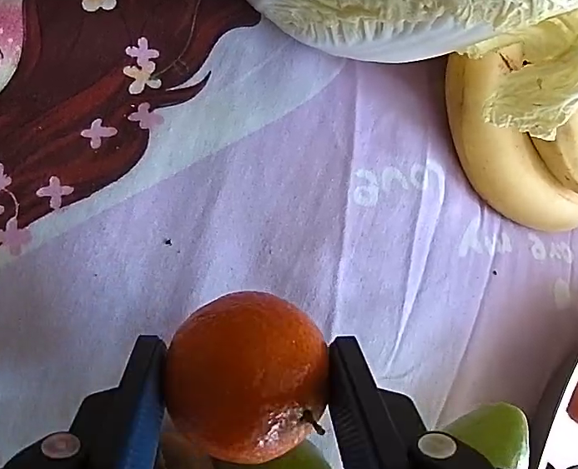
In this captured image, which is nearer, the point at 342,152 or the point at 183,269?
the point at 183,269

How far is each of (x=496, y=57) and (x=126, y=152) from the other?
5.72 inches

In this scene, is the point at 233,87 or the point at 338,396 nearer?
the point at 338,396

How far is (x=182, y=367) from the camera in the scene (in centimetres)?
10.4

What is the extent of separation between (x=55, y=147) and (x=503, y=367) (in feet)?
0.700

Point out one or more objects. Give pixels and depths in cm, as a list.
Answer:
- pink cartoon bedsheet (311,188): 18.3 cm

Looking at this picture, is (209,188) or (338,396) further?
(209,188)

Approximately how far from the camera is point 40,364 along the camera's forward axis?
13.0 centimetres

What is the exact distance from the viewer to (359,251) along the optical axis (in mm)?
189

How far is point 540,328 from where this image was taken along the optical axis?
0.244 meters

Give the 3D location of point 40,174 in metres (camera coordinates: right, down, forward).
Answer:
(-0.073, -0.018, 0.138)

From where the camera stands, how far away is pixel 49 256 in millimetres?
136

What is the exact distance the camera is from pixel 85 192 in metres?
0.144

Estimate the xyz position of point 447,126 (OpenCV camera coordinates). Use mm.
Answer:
(74, -49, 225)

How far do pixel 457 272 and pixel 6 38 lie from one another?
19.9 cm

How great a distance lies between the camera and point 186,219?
0.159m

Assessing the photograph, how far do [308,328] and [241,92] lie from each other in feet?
0.319

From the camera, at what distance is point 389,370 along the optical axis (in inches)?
7.54
